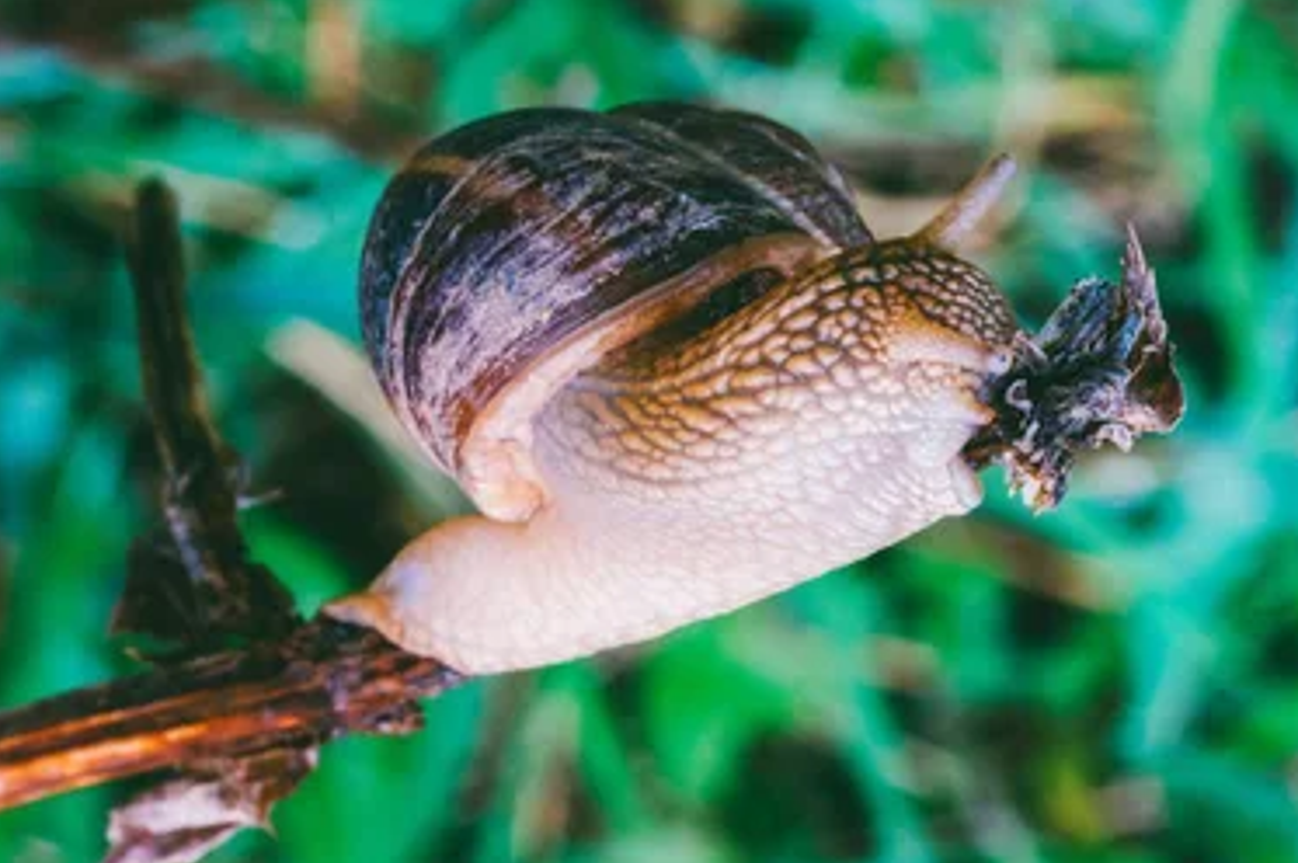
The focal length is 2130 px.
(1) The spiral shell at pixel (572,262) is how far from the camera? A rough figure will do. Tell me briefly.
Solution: The spiral shell at pixel (572,262) sits about 5 inches away.
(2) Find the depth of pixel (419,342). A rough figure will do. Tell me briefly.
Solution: Around 5 inches.
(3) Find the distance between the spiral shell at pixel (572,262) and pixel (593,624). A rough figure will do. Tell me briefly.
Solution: It's about 1 inch.
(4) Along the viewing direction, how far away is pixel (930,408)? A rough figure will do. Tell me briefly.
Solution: It's 5 inches away.
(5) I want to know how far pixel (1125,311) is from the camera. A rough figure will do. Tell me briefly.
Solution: About 4 inches.
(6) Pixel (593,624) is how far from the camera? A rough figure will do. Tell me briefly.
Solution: Roughly 5 inches from the viewpoint.
